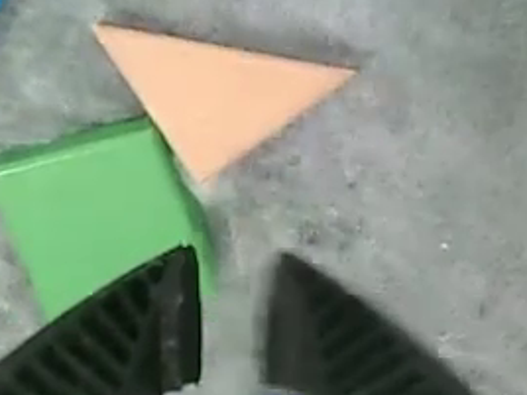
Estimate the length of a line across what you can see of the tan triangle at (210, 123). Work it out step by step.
Real size ~ 2.7 cm
Opposite edges: (199, 182), (225, 45)
Size in pixels = sqrt((225 - 199)**2 + (182 - 45)**2) = 139 px
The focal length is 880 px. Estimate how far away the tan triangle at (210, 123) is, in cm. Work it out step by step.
Distance = focal length * real size / size in pixels = 880 * 2.7 / 139 = 17.1 cm
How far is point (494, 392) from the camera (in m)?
0.194
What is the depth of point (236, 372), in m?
0.192
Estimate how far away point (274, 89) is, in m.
0.160
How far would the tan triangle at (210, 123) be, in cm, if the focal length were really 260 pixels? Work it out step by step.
Distance = focal length * real size / size in pixels = 260 * 2.7 / 139 = 5.1 cm
